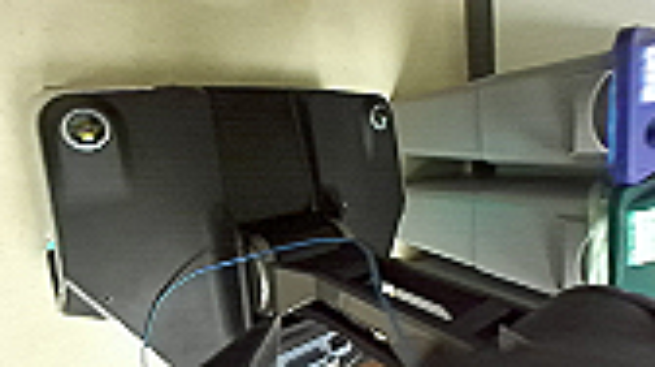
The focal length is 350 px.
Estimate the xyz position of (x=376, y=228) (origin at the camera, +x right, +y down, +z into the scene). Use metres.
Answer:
(0.105, 0.096, 0.759)

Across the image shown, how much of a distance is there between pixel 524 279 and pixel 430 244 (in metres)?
0.29

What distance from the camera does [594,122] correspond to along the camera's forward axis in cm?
71.7

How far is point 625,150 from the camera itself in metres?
0.67

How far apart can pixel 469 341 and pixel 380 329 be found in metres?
0.10

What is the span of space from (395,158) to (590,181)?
17.79 inches

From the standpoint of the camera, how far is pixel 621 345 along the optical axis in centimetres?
20.4

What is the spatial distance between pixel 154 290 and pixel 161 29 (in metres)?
0.58

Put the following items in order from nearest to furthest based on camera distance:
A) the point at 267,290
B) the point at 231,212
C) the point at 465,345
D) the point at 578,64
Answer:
the point at 465,345, the point at 267,290, the point at 231,212, the point at 578,64

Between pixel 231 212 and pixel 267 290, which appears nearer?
pixel 267 290

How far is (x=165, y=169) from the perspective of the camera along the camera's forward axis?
526 millimetres

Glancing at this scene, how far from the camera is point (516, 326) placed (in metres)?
0.24

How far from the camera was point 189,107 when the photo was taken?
1.795 feet

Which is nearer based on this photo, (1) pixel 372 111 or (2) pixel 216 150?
(2) pixel 216 150

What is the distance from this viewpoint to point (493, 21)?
1.38m

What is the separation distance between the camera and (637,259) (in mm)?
695

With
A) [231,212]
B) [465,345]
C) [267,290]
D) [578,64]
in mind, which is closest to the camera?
[465,345]

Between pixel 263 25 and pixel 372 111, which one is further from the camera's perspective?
pixel 263 25

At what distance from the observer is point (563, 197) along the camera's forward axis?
791 millimetres

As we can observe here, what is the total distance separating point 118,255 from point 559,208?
0.85m

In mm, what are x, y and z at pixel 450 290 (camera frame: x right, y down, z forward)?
(125, 109, 360)

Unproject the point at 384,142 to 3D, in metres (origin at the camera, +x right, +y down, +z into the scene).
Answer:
(0.124, -0.090, 0.778)

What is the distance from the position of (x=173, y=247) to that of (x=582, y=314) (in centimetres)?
49.1
